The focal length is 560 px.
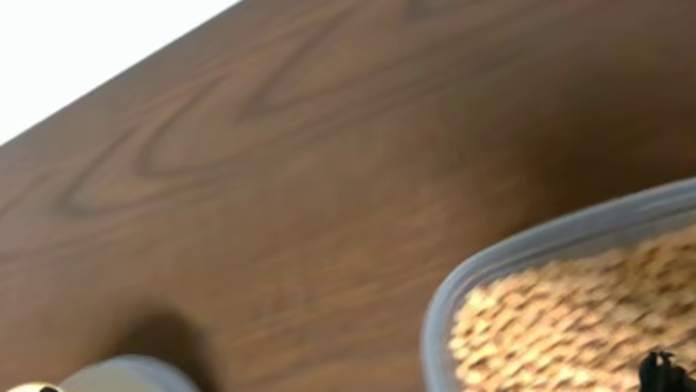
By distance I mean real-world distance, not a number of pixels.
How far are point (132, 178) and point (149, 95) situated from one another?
7.3 cm

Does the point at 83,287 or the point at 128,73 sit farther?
the point at 128,73

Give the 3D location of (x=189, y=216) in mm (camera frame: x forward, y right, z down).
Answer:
(403, -115, 15)

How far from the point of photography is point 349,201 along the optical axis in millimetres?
348

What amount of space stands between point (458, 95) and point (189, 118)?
0.697 ft

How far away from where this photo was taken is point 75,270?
43.9 centimetres

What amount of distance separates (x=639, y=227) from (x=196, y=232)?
11.19 inches

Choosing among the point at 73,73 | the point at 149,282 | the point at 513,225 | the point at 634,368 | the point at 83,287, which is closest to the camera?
the point at 634,368

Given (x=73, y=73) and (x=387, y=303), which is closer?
(x=387, y=303)

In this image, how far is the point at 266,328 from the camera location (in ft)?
1.12

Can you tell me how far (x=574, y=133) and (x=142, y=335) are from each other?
30.7 centimetres

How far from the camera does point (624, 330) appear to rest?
0.21 m

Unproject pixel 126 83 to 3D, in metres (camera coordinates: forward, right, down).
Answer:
(0.485, -0.190, -0.096)

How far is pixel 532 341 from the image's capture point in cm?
22.2

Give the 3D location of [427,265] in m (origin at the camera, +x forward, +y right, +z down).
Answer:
(0.311, 0.044, 0.039)

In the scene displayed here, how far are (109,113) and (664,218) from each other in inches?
16.97

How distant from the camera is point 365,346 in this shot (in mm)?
311

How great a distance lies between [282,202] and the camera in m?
0.37

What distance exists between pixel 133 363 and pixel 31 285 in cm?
17.4

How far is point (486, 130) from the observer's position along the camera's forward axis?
0.32m

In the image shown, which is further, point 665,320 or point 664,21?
point 664,21

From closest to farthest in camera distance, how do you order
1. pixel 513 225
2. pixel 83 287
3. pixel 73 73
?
1. pixel 513 225
2. pixel 83 287
3. pixel 73 73

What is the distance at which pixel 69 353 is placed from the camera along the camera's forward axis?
0.41 metres
